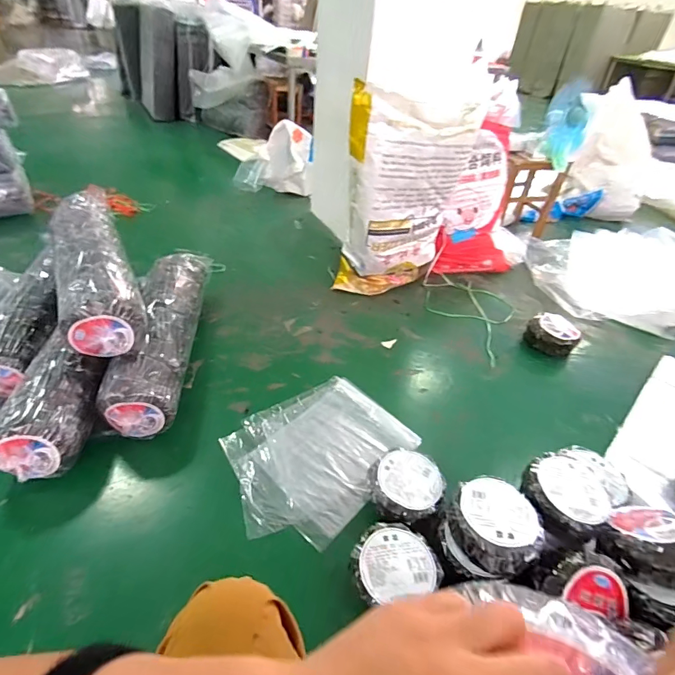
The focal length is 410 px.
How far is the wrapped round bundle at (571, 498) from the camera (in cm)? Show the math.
Opposite edges: (538, 456), (590, 539)
Real size ~ 22.0 cm
Size in pixels = sqrt((590 - 538)**2 + (539 - 456)**2) = 98 px
Distance from the camera = focal length * real size / size in pixels = 410 * 22.0 / 98 = 92.0 cm
